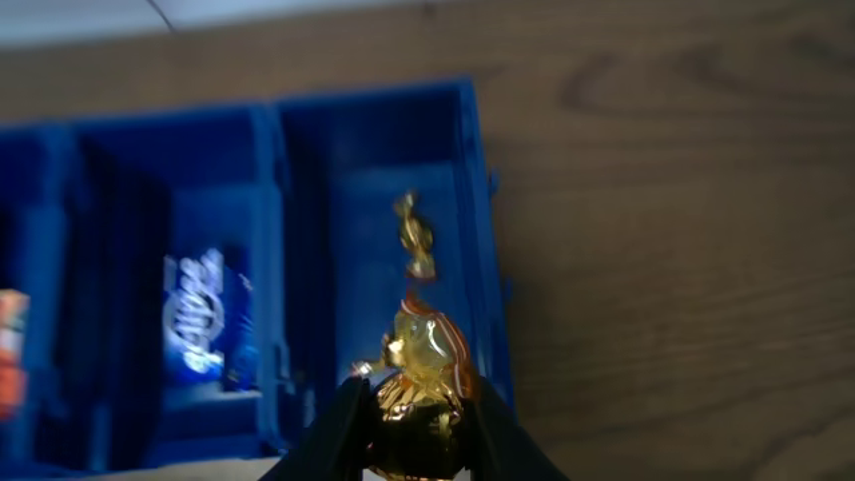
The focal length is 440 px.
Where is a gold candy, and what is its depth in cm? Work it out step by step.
Pixel: (414, 231)
Endpoints: (408, 191), (424, 279)
Span in the image = sqrt((424 - 408)^2 + (279 - 191)^2) = 89 px
Physical span ≈ 5.7 cm
Depth = focal length * physical span / span in the image = 440 * 5.7 / 89 = 28.2 cm
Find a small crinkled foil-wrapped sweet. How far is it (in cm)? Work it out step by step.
Pixel: (420, 445)
Endpoints: (377, 387), (477, 384)
Span in the image = sqrt((477 - 377)^2 + (387 - 384)^2) = 100 px
Physical span ≈ 2.0 cm
Depth = focal length * physical span / span in the image = 440 * 2.0 / 100 = 8.8 cm
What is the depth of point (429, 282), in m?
0.262
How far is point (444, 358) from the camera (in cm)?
8.8
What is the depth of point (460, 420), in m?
0.080
